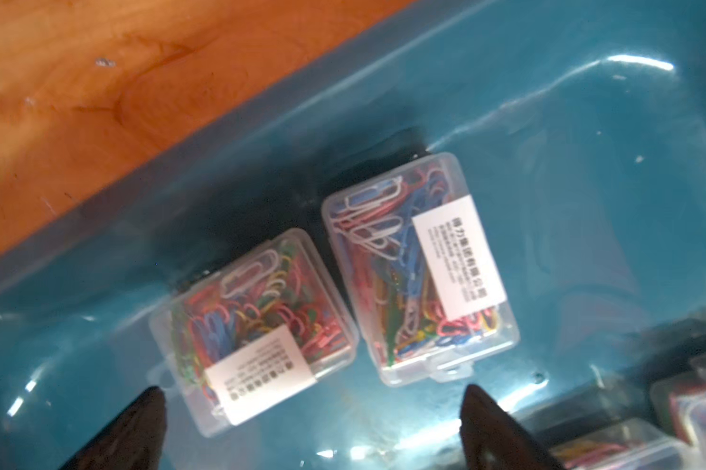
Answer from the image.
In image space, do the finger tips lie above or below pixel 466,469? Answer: Above.
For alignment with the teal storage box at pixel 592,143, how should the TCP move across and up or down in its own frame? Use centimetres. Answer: 10.9 cm to the right and 5.7 cm up.
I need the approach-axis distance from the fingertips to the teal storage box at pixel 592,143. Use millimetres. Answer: 62 mm.
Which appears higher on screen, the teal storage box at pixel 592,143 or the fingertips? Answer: The teal storage box at pixel 592,143.
